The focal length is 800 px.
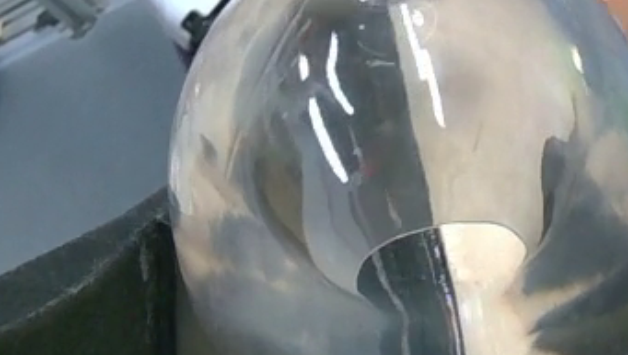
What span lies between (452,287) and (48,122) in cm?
71.7

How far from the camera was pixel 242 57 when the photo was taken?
9.8 centimetres

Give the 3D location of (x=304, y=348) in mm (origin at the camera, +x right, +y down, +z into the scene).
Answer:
(-1, 20, 100)

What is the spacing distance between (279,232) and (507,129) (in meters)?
0.029

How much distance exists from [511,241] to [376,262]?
0.052 ft

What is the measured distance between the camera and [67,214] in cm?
68.4

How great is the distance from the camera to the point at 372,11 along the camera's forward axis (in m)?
0.090

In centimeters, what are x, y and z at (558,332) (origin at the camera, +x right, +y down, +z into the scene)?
(3.0, 1.9, 9.7)

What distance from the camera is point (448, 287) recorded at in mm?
95

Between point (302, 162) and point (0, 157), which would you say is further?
point (0, 157)

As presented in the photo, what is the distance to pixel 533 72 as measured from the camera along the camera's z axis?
9.1 cm

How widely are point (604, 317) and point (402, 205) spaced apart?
3.0cm

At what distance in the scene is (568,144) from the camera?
9.2cm

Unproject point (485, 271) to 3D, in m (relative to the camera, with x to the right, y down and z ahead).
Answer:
(0.020, 0.011, 0.094)

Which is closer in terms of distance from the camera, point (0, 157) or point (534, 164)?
point (534, 164)

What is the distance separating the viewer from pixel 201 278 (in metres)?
0.104

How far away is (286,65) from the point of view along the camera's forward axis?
0.094 metres

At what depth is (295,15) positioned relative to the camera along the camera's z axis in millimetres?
93

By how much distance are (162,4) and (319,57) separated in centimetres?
38.4
